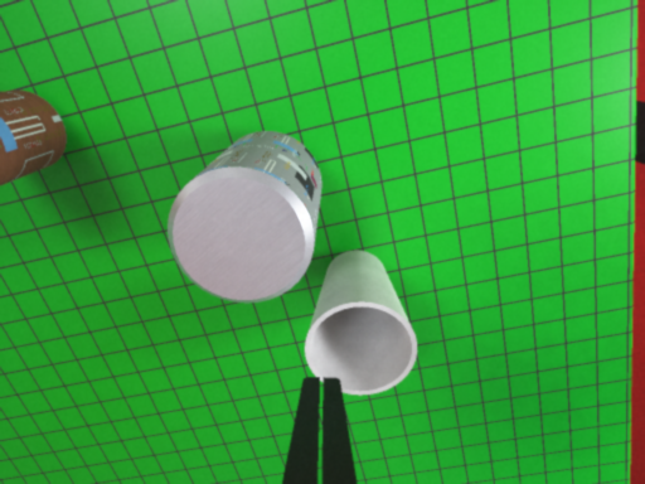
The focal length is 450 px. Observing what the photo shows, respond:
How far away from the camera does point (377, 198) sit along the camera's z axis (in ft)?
1.077

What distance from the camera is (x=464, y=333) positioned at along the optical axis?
14.58 inches

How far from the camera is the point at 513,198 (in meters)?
0.325

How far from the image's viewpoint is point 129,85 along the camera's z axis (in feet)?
0.997

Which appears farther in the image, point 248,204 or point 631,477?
point 631,477

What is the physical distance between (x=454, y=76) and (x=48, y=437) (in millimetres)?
475

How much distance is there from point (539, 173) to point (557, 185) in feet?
0.054

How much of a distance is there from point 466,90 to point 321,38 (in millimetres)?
100

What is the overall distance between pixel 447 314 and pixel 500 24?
210 mm

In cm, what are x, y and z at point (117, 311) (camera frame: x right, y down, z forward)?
(-16.9, 5.8, 37.4)

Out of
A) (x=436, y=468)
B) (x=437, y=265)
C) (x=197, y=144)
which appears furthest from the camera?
(x=436, y=468)

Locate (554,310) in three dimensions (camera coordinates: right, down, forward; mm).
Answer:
(183, 54, 359)

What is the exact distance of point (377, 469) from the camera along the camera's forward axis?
433 mm

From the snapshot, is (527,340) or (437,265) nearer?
(437,265)

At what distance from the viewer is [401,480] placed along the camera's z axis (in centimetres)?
43.8

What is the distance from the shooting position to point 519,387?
389 mm

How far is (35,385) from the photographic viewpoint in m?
0.408
